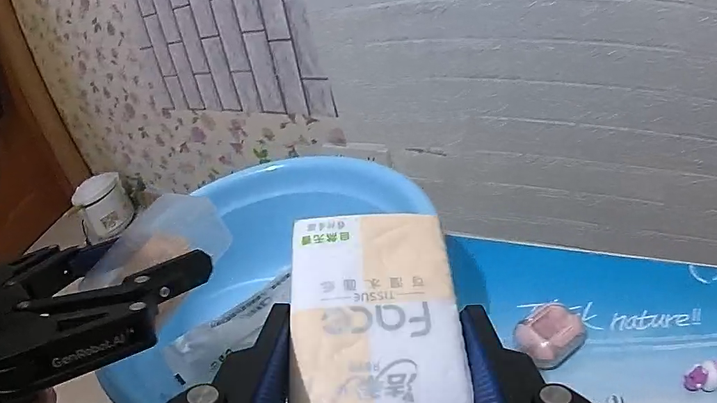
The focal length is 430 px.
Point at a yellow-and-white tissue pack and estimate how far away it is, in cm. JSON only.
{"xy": [375, 317], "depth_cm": 10.8}
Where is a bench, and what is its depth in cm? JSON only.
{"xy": [688, 352], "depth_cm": 23.8}
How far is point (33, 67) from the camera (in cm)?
148.1
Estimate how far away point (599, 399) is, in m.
0.234
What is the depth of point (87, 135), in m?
1.624
